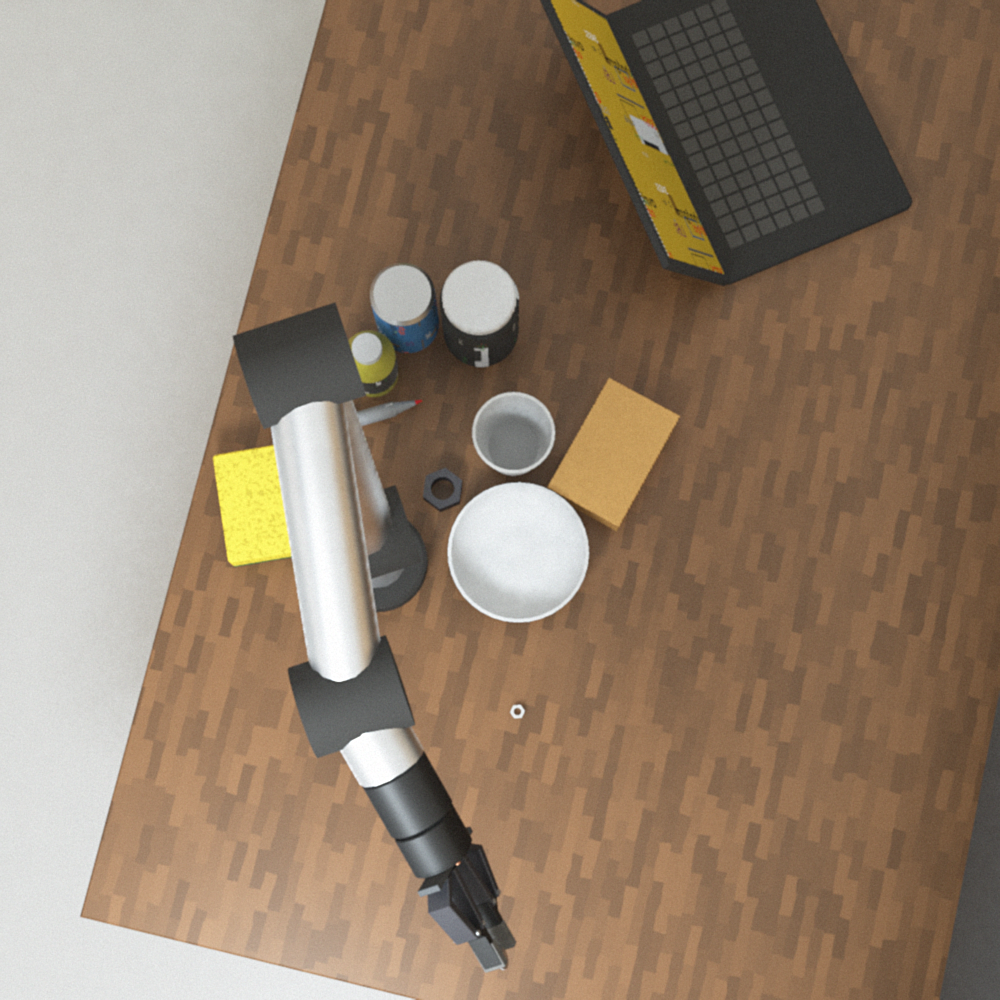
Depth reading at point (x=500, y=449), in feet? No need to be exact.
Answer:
7 feet
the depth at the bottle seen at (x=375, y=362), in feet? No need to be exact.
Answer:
6 feet
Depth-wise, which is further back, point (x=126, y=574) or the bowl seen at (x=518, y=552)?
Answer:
Point (x=126, y=574)
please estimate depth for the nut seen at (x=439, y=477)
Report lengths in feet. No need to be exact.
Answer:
7 feet
